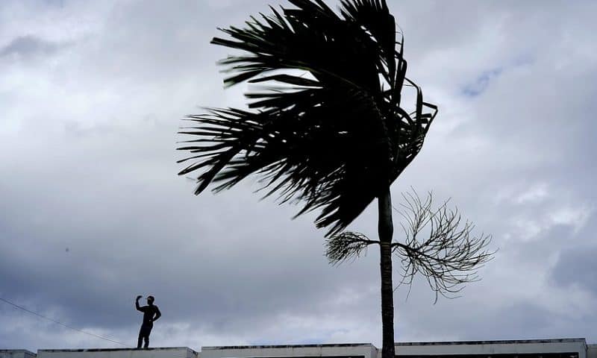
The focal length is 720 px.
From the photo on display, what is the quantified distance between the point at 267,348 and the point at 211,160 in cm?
1223

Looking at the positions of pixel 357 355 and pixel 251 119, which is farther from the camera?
pixel 357 355

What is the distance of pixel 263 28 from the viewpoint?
6594mm

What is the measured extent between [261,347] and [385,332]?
1169 centimetres

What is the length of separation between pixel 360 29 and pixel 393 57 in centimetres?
43

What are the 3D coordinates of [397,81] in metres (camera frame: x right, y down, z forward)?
(0.97, -0.95, 7.07)

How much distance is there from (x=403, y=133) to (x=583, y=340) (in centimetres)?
1112

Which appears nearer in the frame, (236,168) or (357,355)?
(236,168)

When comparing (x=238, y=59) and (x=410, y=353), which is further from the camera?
(x=410, y=353)

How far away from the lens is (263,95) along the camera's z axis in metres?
6.45

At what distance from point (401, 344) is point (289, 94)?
39.4 ft

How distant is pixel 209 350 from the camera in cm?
1853

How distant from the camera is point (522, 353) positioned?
16.7 meters

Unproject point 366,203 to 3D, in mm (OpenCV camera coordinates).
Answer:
(688, 244, 7273)

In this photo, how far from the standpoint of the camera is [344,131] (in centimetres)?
675

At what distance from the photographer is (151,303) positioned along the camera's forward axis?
19453 mm

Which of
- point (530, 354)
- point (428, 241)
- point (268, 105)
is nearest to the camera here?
point (268, 105)

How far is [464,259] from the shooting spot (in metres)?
7.80

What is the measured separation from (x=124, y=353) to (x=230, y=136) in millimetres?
13875

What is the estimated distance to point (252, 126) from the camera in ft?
21.8

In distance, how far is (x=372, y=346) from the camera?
17.4 m

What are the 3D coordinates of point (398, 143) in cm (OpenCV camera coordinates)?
(94, -33, 676)

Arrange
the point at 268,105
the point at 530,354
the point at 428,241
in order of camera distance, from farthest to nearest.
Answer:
the point at 530,354 → the point at 428,241 → the point at 268,105
